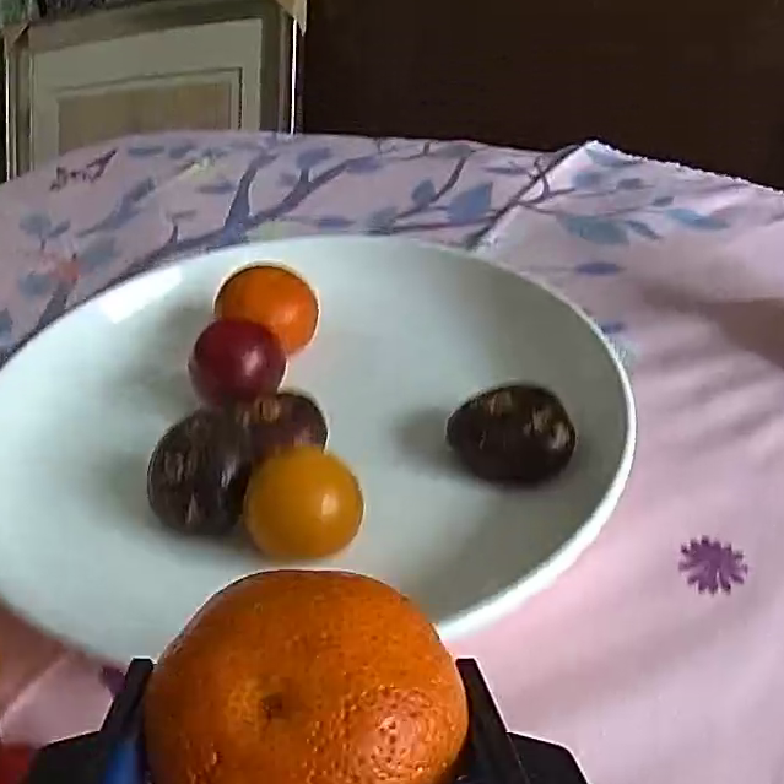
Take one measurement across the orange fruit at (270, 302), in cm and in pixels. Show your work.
True size ≈ 4.3 cm
Endpoints: (226, 279), (316, 326)
Size in the image = √((316 − 226)² + (326 − 279)²) = 102 px
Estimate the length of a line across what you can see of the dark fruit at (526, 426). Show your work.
True size ≈ 4.0 cm
Endpoints: (468, 469), (560, 403)
Size in the image = √((560 − 468)² + (469 − 403)²) = 113 px
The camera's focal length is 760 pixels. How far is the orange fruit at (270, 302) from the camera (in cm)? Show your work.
Distance from the camera = focal length × true size ÷ size in the image = 760 × 4.3 ÷ 102 = 32.0 cm
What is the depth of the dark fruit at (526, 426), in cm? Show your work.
Distance from the camera = focal length × true size ÷ size in the image = 760 × 4.0 ÷ 113 = 26.9 cm
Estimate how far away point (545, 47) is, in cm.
89.3
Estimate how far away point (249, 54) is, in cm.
104.5
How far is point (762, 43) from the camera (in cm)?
73.6
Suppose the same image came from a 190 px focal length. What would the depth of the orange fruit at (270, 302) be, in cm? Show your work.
Distance from the camera = focal length × true size ÷ size in the image = 190 × 4.3 ÷ 102 = 8.0 cm
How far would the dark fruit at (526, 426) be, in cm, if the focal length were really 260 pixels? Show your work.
Distance from the camera = focal length × true size ÷ size in the image = 260 × 4.0 ÷ 113 = 9.2 cm
